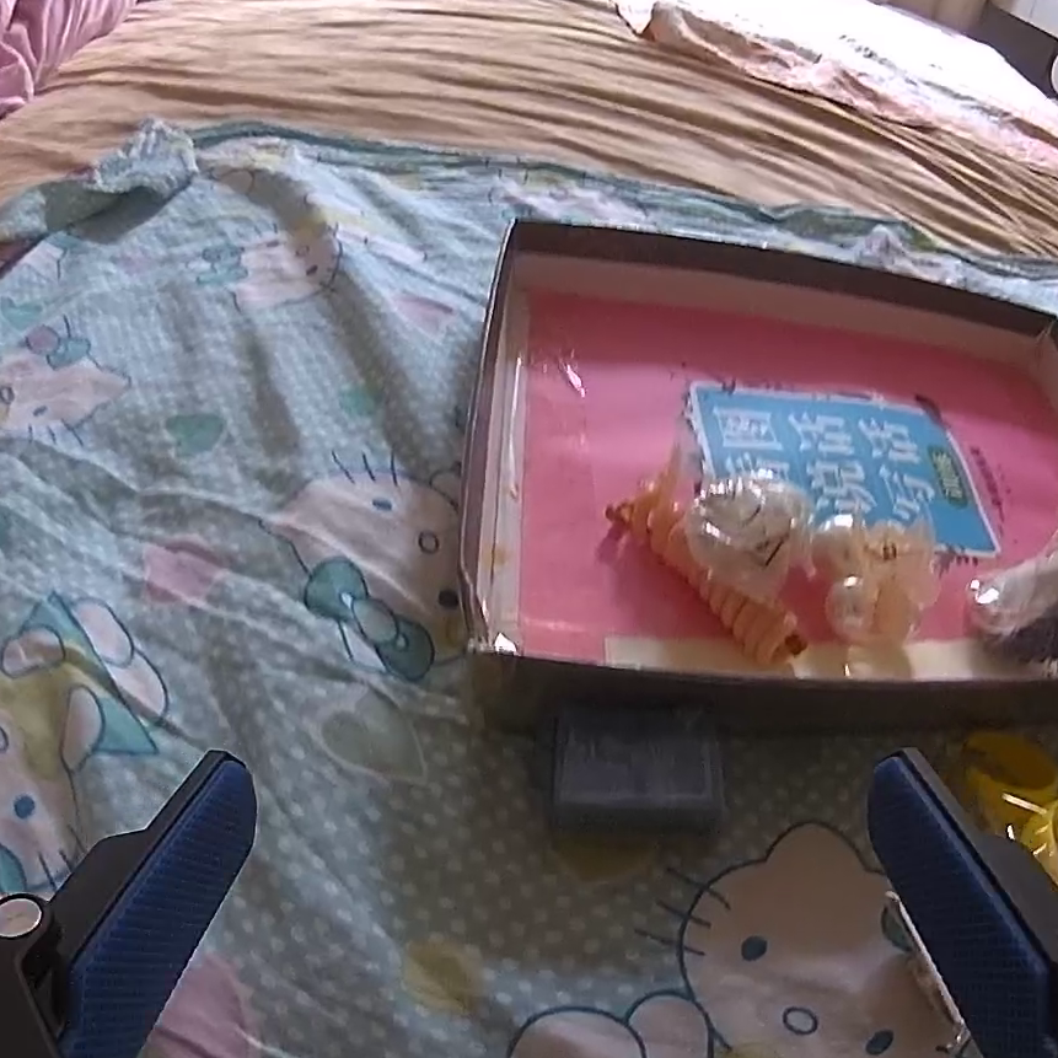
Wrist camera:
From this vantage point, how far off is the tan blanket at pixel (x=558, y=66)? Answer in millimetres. Approx. 604 millimetres
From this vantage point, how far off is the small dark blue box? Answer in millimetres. Approx. 177 millimetres
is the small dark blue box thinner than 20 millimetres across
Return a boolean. False
